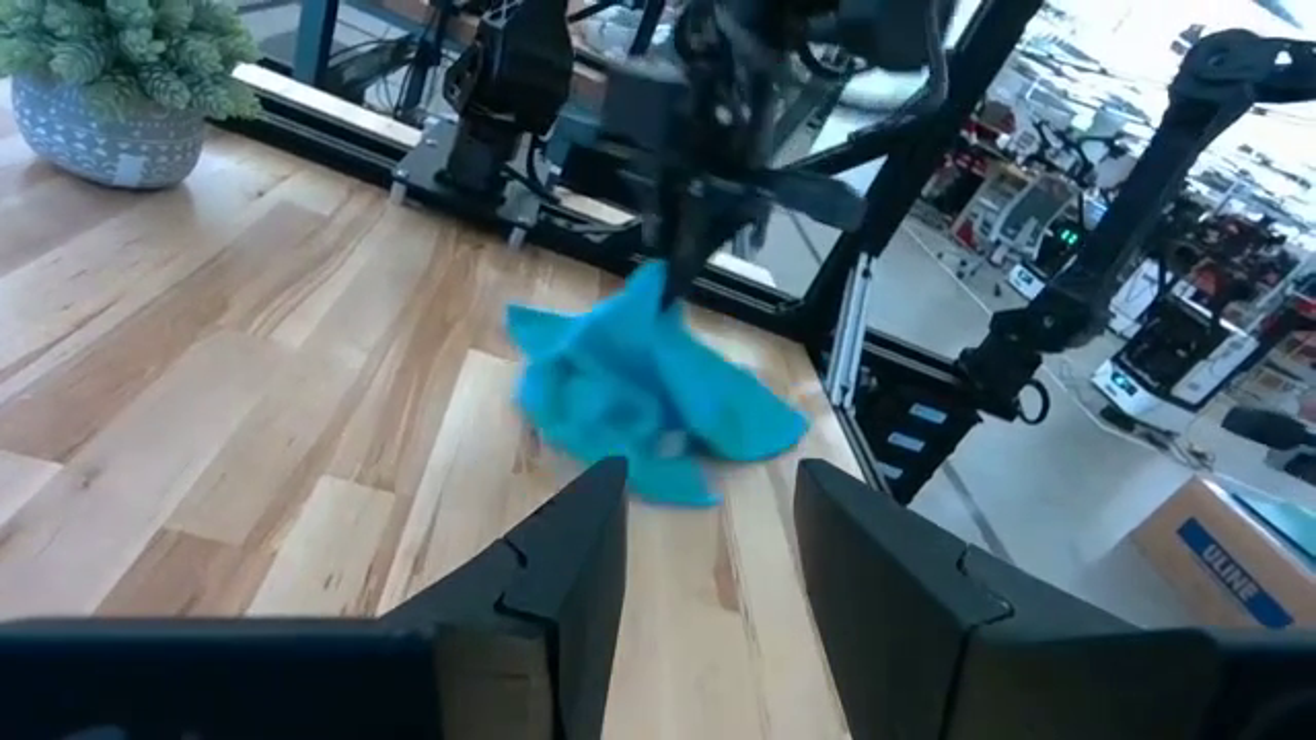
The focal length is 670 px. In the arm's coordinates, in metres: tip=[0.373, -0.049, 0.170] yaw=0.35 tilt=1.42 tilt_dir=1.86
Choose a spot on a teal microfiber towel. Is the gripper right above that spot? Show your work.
Teal microfiber towel: pixel (632, 393)
Where the gripper would land: below the image
Gap right in the image ~ 0.026 m
Gap up in the image ~ 0.262 m
Image right, in the arm's axes = (cos(yaw), sin(yaw)) = (cos(0.35), sin(0.35)) = (0.939, 0.343)
Image up, in the arm's axes = (-sin(yaw), cos(yaw)) = (-0.343, 0.939)
Move = gap right * image right + gap up * image up = 0.026 * (0.939, 0.343) + 0.262 * (-0.343, 0.939) = (-0.065, 0.255) m
Target = tip + move = (0.373, -0.049) + (-0.065, 0.255) = (0.308, 0.206) m
Length of the move = sqrt((-0.065)**2 + 0.255**2) = 0.263 m
Lined up (within 0.02 m)? 0.263 >= 0.02, so no
